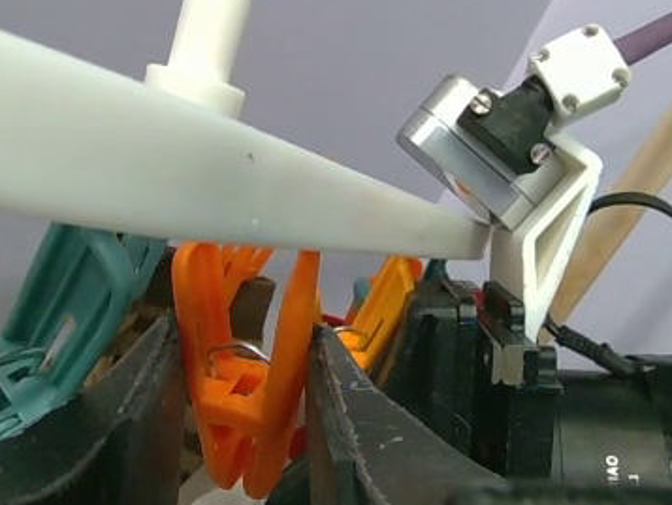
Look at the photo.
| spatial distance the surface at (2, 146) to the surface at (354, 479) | 4.8 centimetres |
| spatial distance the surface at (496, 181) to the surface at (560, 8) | 65.9 centimetres |
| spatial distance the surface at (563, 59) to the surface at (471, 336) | 7.1 centimetres |
